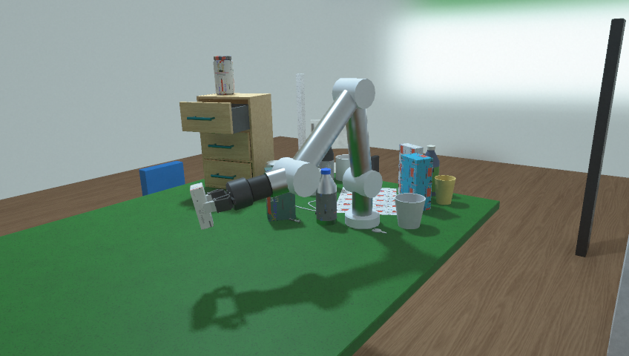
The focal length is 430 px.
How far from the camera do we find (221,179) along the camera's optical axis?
1.69 meters

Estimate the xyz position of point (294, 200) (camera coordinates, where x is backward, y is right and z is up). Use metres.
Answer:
(-1.356, -0.065, -0.072)

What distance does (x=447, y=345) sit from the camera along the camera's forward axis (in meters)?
2.08

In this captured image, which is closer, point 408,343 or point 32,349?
point 32,349

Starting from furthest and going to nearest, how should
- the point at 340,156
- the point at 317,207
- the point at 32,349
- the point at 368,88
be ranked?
the point at 340,156 > the point at 317,207 > the point at 368,88 > the point at 32,349

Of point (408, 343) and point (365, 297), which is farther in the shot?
point (408, 343)

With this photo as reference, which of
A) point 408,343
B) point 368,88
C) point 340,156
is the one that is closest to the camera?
point 368,88

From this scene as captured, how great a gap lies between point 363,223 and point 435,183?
359 mm

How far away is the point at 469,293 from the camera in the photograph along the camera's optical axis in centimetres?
252.8

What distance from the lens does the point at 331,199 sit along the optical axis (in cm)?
129.2

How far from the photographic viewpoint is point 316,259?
1089mm

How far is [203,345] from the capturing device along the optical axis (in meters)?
0.77

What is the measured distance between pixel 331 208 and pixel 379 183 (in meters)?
0.16

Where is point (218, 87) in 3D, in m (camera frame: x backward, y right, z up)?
(-1.664, -0.376, 0.356)

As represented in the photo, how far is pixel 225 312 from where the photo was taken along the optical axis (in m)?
0.87

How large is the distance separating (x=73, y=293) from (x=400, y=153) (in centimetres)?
109.9

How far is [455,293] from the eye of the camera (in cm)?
253.2

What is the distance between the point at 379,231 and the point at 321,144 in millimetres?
358

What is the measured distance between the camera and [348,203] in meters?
1.50

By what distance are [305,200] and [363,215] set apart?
323mm

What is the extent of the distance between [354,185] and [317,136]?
0.26 meters

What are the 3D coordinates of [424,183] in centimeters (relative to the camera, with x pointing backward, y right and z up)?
(-139.0, 36.0, -1.8)
